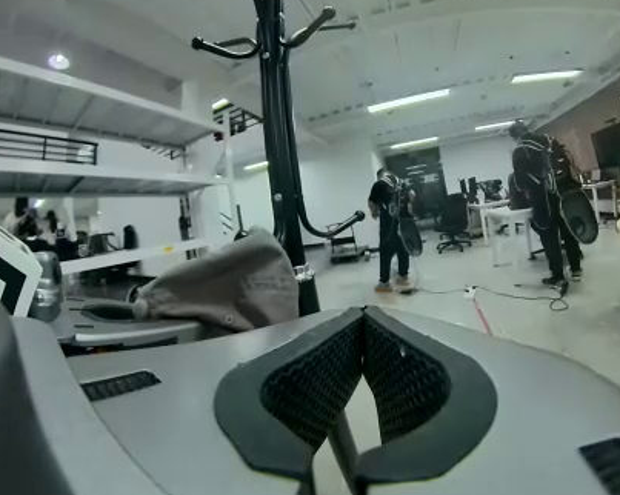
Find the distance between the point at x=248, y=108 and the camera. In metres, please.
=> 2.7
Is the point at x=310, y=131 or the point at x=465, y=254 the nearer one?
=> point at x=465, y=254
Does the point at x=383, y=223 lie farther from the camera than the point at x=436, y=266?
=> no
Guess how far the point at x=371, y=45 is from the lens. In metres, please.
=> 1.9
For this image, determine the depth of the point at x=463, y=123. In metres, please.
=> 3.5
